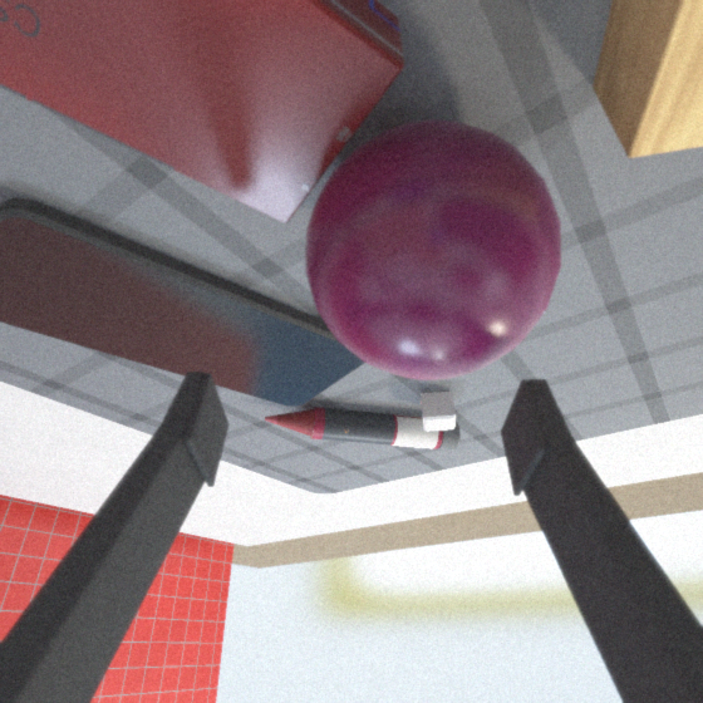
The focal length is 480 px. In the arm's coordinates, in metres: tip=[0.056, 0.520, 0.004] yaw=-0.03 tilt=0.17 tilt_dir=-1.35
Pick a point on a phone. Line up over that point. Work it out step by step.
Phone: pixel (157, 309)
Where the gripper would land: (363, 360)
Offset right in the image ≈ -0.081 m
Offset up in the image ≈ -0.038 m (as if seen from straight overhead; perspective puts the point's pixel above the landing spot)
Image right, in the arm's axes = (cos(yaw), sin(yaw)) = (cos(-0.03), sin(-0.03)) = (1.000, -0.030)
Image up, in the arm's axes = (-sin(yaw), cos(yaw)) = (0.030, 1.000)
Move = offset right * image right + offset up * image up = -0.081 * (1.000, -0.030) + (-0.038) * (0.030, 1.000) = (-0.082, -0.036) m
New position = tip + move = (0.056, 0.520) + (-0.082, -0.036) = (-0.026, 0.484) m
Distance to move = sqrt((-0.082)^2 + (-0.036)^2) = 0.090 m
Lined up before moving (within 0.02 m)? 0.090 >= 0.02, so no
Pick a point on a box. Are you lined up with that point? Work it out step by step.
Box: pixel (210, 82)
Where the gripper would land: (363, 360)
Offset right in the image ≈ -0.032 m
Offset up in the image ≈ 0.058 m
Image right, in the arm's axes = (cos(yaw), sin(yaw)) = (cos(-0.03), sin(-0.03)) = (1.000, -0.030)
Image up, in the arm's axes = (-sin(yaw), cos(yaw)) = (0.030, 1.000)
Move = offset right * image right + offset up * image up = -0.032 * (1.000, -0.030) + 0.058 * (0.030, 1.000) = (-0.030, 0.059) m
New position = tip + move = (0.056, 0.520) + (-0.030, 0.059) = (0.026, 0.579) m
Distance to move = sqrt((-0.030)^2 + 0.059^2) = 0.066 m
Lined up (within 0.02 m)? 0.066 >= 0.02, so no
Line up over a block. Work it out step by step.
Block: pixel (438, 411)
Where the gripper would land: (363, 360)
Offset right in the image ≈ 0.043 m
Offset up in the image ≈ -0.127 m
Image right, in the arm's axes = (cos(yaw), sin(yaw)) = (cos(-0.03), sin(-0.03)) = (1.000, -0.030)
Image up, in the arm's axes = (-sin(yaw), cos(yaw)) = (0.030, 1.000)
Move = offset right * image right + offset up * image up = 0.043 * (1.000, -0.030) + (-0.127) * (0.030, 1.000) = (0.039, -0.128) m
New position = tip + move = (0.056, 0.520) + (0.039, -0.128) = (0.095, 0.392) m
Distance to move = sqrt(0.039^2 + (-0.128)^2) = 0.134 m
Lined up before moving (within 0.02 m)? 0.134 >= 0.02, so no
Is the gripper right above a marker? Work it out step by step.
Marker: pixel (367, 428)
Where the gripper would land: (363, 360)
Offset right in the image ≈ 0.003 m
Offset up in the image ≈ -0.148 m
Image right, in the arm's axes = (cos(yaw), sin(yaw)) = (cos(-0.03), sin(-0.03)) = (1.000, -0.030)
Image up, in the arm's axes = (-sin(yaw), cos(yaw)) = (0.030, 1.000)
Move = offset right * image right + offset up * image up = 0.003 * (1.000, -0.030) + (-0.148) * (0.030, 1.000) = (-0.001, -0.148) m
New position = tip + move = (0.056, 0.520) + (-0.001, -0.148) = (0.055, 0.372) m
Distance to move = sqrt((-0.001)^2 + (-0.148)^2) = 0.148 m
Lined up (within 0.02 m)? 0.148 >= 0.02, so no
